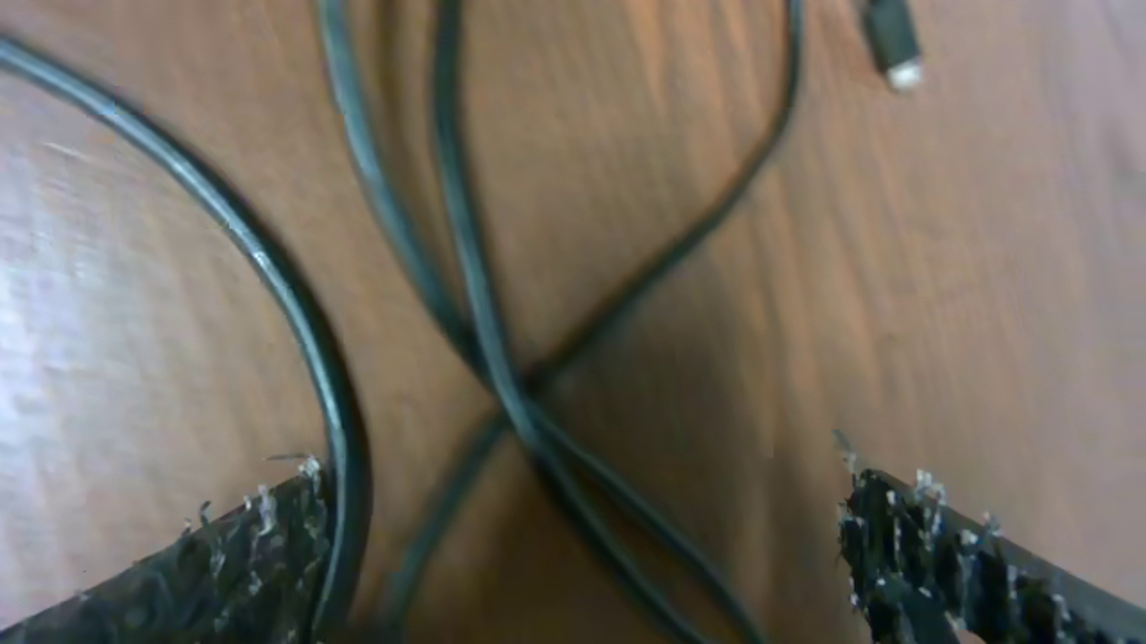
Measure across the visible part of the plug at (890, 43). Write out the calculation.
True span: about 1.5 cm
Edges: (871, 49), (915, 37)
Span in the image = sqrt((915 - 871)^2 + (49 - 37)^2) = 46 px
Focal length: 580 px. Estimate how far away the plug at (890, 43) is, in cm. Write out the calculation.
Distance = focal length * true span / span in the image = 580 * 1.5 / 46 = 18.9 cm
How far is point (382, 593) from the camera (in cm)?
10.3
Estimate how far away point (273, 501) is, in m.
0.088
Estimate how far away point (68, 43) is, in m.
0.088
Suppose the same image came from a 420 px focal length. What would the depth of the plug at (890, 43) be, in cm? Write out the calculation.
Distance = focal length * true span / span in the image = 420 * 1.5 / 46 = 13.7 cm
